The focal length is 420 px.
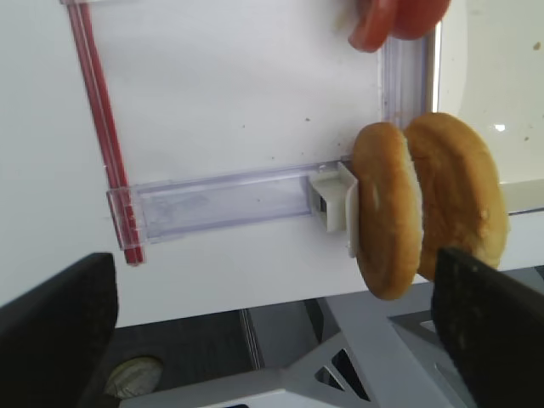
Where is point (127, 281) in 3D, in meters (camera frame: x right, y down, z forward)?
(-0.095, 0.063, 0.273)

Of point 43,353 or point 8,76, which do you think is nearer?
point 43,353

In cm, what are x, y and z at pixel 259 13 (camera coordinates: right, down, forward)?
(-0.7, -9.3, 22.7)

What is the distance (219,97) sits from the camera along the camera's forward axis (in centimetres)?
24.0

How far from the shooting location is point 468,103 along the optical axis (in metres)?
0.258

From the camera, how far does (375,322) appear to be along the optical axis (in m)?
0.544

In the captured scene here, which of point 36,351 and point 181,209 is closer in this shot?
point 36,351

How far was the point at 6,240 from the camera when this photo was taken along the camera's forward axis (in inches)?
9.97

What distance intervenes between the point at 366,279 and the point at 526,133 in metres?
0.148

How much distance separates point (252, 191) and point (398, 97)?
10.6 centimetres

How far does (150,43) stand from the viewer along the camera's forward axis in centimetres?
22.6

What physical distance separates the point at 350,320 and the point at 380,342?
0.046 meters

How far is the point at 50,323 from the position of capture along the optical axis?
0.278 ft

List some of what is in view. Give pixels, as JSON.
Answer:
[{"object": "bun halves", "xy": [425, 205]}]

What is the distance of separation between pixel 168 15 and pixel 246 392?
0.246 metres

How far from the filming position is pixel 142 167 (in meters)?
0.248

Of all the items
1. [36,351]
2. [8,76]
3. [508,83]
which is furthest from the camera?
[508,83]

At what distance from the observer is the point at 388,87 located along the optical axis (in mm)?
250
